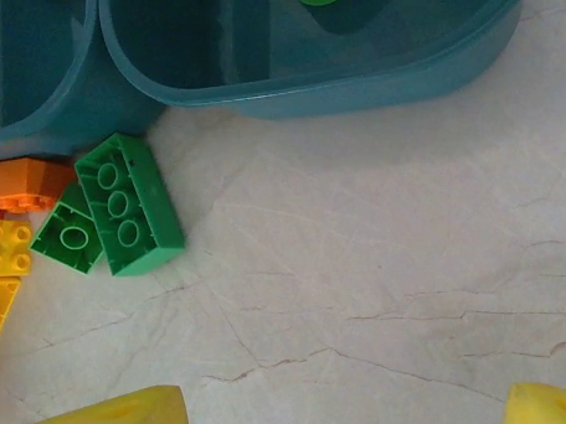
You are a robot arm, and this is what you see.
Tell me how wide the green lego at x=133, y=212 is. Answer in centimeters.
3.7
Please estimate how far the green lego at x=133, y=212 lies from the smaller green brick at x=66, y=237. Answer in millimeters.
45
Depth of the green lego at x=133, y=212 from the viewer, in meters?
0.233
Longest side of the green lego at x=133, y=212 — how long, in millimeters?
67
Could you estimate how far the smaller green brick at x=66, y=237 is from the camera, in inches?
9.8
